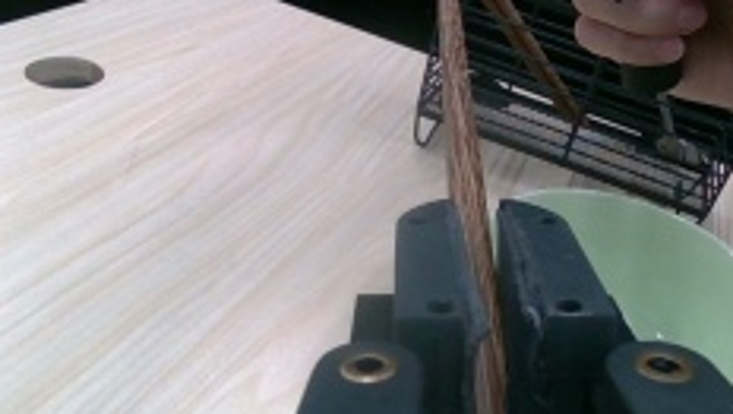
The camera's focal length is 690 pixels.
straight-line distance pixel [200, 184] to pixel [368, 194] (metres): 0.100
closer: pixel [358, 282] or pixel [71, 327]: pixel [71, 327]
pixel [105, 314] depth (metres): 0.312
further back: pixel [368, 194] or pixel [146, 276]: pixel [368, 194]
